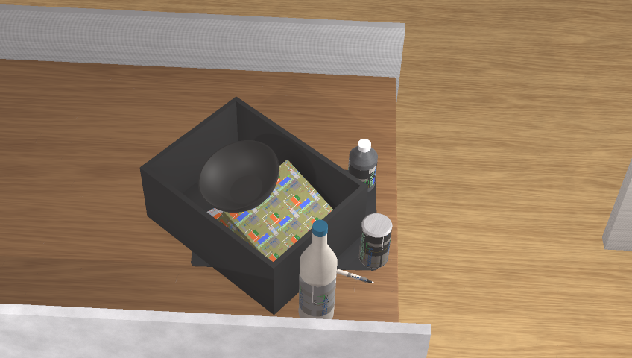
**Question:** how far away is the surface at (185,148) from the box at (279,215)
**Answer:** The real-world distance between the box at (279,215) and the surface at (185,148) is approximately 0.9ft.

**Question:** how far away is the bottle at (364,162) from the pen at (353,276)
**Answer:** The real-world distance between the pen at (353,276) and the bottle at (364,162) is approximately 0.9ft.

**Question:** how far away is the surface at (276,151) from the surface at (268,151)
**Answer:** The real-world distance between the surface at (268,151) and the surface at (276,151) is approximately 0.5ft.

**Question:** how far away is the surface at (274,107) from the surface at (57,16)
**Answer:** The real-world distance between the surface at (57,16) and the surface at (274,107) is approximately 1.9ft.

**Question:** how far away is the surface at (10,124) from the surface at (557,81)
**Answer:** The real-world distance between the surface at (557,81) and the surface at (10,124) is approximately 6.4ft.

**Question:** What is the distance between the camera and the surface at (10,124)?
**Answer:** The camera depth at the surface at (10,124) is 8.6ft.

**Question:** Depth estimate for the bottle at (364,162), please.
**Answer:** Seen from the camera, the bottle at (364,162) lies at a depth of 7.9ft.

